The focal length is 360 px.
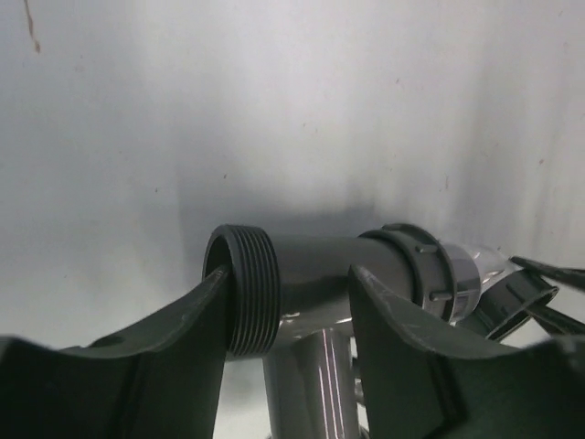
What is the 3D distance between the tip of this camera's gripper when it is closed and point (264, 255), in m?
0.013

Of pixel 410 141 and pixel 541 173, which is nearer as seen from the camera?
pixel 410 141

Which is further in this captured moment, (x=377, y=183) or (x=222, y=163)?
(x=377, y=183)

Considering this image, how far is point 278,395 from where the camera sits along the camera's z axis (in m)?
0.156

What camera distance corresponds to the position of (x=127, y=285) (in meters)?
0.162

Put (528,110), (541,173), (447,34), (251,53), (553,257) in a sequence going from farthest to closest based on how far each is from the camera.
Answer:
(553,257), (541,173), (528,110), (447,34), (251,53)

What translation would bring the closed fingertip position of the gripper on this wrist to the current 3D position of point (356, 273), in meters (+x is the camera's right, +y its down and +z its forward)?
(0.025, 0.001, -0.015)

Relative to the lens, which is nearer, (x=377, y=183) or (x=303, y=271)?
(x=303, y=271)

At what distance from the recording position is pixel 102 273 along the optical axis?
15.6cm

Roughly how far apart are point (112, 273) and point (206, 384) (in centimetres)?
8.3

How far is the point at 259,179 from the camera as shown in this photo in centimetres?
17.7

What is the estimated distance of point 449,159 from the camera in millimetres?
232

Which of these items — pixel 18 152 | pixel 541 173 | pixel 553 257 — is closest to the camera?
pixel 18 152

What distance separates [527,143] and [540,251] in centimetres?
10.2

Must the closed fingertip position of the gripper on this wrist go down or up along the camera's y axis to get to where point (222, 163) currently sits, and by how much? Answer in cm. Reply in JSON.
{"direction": "up", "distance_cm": 4.5}

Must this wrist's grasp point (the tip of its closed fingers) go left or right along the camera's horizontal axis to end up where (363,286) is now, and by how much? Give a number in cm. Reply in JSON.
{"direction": "right", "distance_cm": 2.5}

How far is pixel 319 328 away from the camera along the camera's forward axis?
5.96 inches

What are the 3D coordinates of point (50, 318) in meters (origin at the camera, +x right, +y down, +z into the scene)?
(-0.103, 0.040, 0.151)

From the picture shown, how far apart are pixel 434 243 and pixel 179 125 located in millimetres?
138

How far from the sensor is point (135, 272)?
0.531 ft

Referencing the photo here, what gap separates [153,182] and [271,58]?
0.253 ft

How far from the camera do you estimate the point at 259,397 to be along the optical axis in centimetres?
21.1

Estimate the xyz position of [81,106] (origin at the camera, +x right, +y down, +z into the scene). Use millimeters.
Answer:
(-82, -45, 137)

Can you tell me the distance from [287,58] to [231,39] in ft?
0.089

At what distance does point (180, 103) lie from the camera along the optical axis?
0.152 meters

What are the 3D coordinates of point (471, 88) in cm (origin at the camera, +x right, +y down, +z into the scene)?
(11.1, -8.5, 22.5)

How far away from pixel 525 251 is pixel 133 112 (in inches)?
12.07
